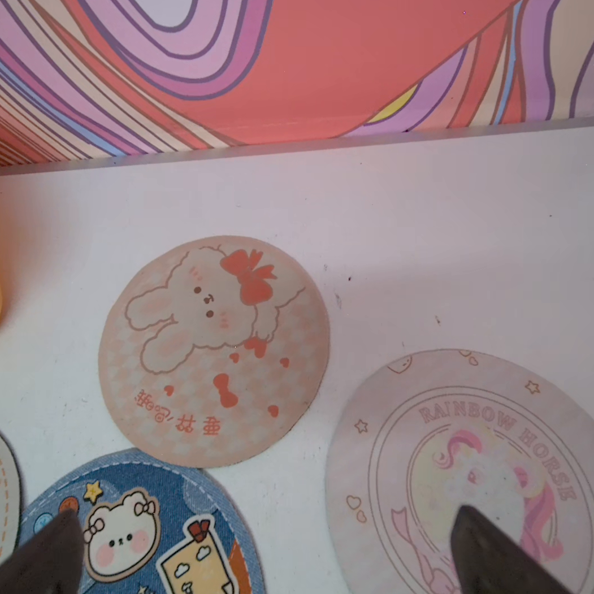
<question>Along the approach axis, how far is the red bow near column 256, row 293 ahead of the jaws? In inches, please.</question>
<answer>approx. 8.7 in</answer>
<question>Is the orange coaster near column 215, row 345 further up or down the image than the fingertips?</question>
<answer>up</answer>
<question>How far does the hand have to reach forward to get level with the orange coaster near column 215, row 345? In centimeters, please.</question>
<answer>approx. 18.7 cm</answer>
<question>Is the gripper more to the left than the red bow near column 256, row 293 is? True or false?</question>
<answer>false</answer>
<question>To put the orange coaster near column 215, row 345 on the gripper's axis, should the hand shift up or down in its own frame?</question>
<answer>down</answer>
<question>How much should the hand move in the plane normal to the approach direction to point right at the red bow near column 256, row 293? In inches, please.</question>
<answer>0.7 in left, then 1.4 in down</answer>
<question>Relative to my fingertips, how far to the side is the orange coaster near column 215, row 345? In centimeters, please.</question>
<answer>4.7 cm left</answer>
